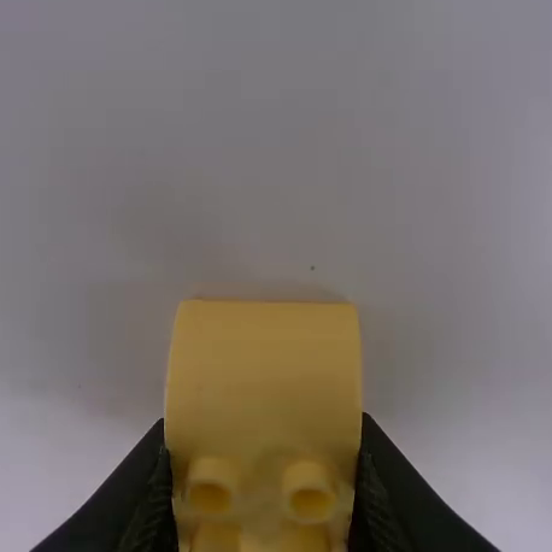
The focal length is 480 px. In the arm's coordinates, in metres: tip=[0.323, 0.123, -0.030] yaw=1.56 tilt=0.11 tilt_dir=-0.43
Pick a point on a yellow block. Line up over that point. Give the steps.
Yellow block: pixel (265, 371)
Going straight down, the gripper lands at: (265, 441)
Offset right in the image ≈ 0.001 m
Offset up in the image ≈ 0.024 m
Image right, in the arm's axes = (cos(yaw), sin(yaw)) = (cos(1.56), sin(1.56)) = (0.011, 1.000)
Image up, in the arm's axes = (-sin(yaw), cos(yaw)) = (-1.000, 0.011)
Move = offset right × image right + offset up × image up = 0.001 × (0.011, 1.000) + 0.024 × (-1.000, 0.011) = (-0.024, 0.001) m
New position = tip + move = (0.323, 0.123) + (-0.024, 0.001) = (0.299, 0.124) m
Length of the move = √((-0.024)² + 0.001²) = 0.024 m
Already lined up (within 0.02 m)? 0.024 ≥ 0.02, so no
